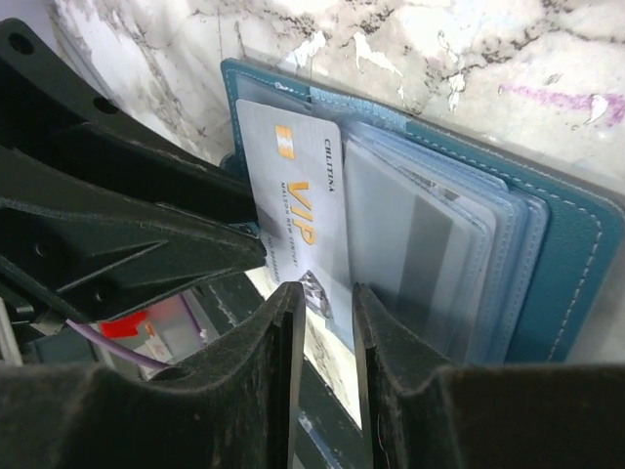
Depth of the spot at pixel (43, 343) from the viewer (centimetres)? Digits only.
206.7
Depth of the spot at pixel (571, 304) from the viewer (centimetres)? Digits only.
8.9
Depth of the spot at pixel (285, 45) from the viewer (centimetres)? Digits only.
15.3
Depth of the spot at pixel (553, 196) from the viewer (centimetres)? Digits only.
8.4
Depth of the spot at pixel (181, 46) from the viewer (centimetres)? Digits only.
23.4
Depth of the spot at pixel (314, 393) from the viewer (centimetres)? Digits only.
25.5
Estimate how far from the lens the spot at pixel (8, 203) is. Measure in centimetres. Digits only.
13.8
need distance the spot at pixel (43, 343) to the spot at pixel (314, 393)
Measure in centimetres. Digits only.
224.8
